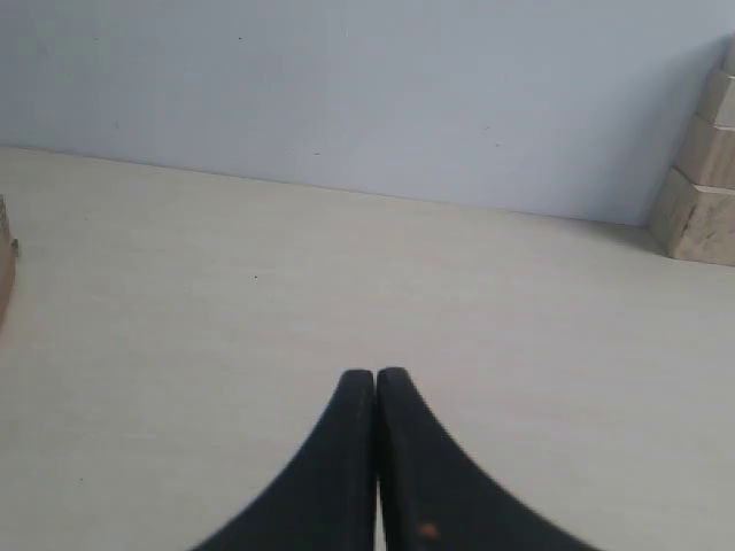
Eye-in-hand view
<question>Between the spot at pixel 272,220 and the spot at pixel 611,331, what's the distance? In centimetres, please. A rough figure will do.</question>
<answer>Looks like 33 centimetres.</answer>
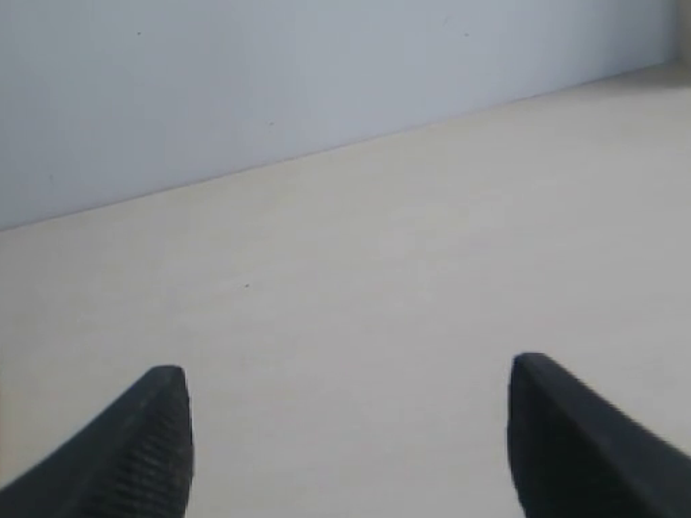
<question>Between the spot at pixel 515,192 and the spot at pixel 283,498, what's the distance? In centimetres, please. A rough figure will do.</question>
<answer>Looks like 29 centimetres.</answer>
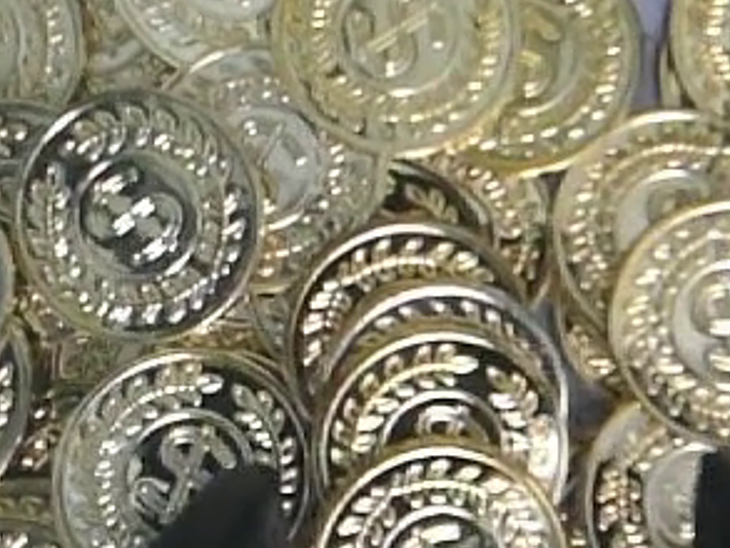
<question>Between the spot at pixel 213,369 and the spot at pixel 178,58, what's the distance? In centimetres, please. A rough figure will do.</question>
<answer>Looks like 4 centimetres.</answer>
